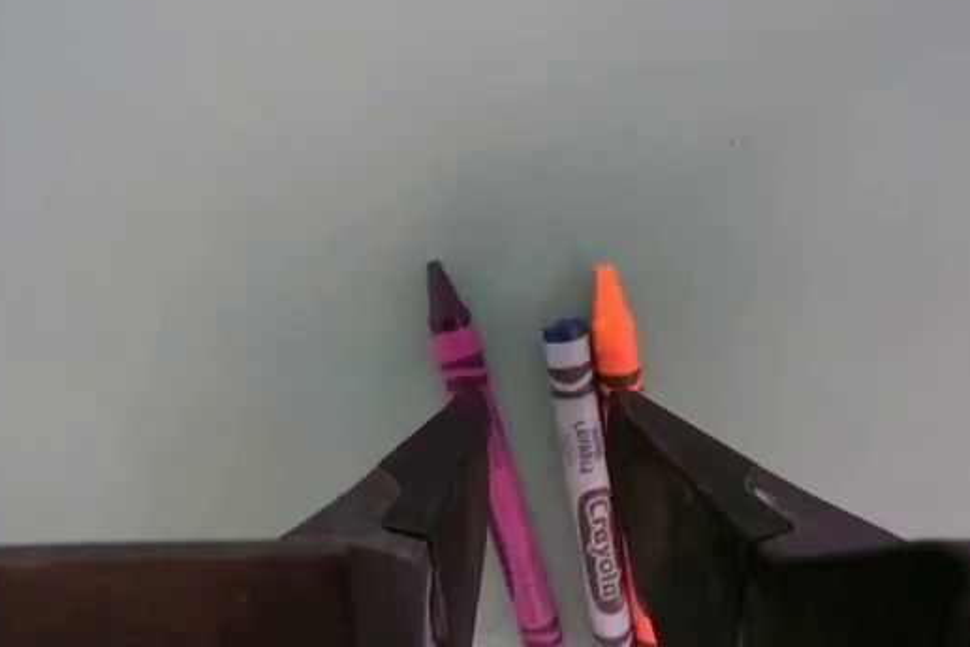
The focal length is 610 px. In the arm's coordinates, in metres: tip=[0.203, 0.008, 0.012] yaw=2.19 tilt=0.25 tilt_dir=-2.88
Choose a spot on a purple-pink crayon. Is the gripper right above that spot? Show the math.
Purple-pink crayon: pixel (455, 339)
Where the gripper would land: (521, 376)
Error right in the image ≈ -0.015 m
Error up in the image ≈ 0.011 m
Image right, in the arm's axes = (cos(yaw), sin(yaw)) = (cos(2.19), sin(2.19)) = (-0.580, 0.814)
Image up, in the arm's axes = (-sin(yaw), cos(yaw)) = (-0.814, -0.580)
Move = error right · image right + error up · image up = -0.015 · (-0.580, 0.814) + 0.011 · (-0.814, -0.580) = (0.000, -0.019) m
Goal = tip + move = (0.203, 0.008) + (0.000, -0.019) = (0.203, -0.011) m
Length of the move = √(0.000² + (-0.019)²) = 0.019 m
Lined up (within 0.02 m)? 0.019 < 0.02, so yes
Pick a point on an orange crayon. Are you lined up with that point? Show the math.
Orange crayon: pixel (613, 330)
Where the gripper would land: (521, 376)
Error right in the image ≈ 0.020 m
Error up in the image ≈ 0.013 m
Image right, in the arm's axes = (cos(yaw), sin(yaw)) = (cos(2.19), sin(2.19)) = (-0.580, 0.814)
Image up, in the arm's axes = (-sin(yaw), cos(yaw)) = (-0.814, -0.580)
Move = error right · image right + error up · image up = 0.020 · (-0.580, 0.814) + 0.013 · (-0.814, -0.580) = (-0.022, 0.009) m
Goal = tip + move = (0.203, 0.008) + (-0.022, 0.009) = (0.181, 0.017) m
Length of the move = √((-0.022)² + 0.009²) = 0.024 m
Lined up (within 0.02 m)? 0.024 ≥ 0.02, so no
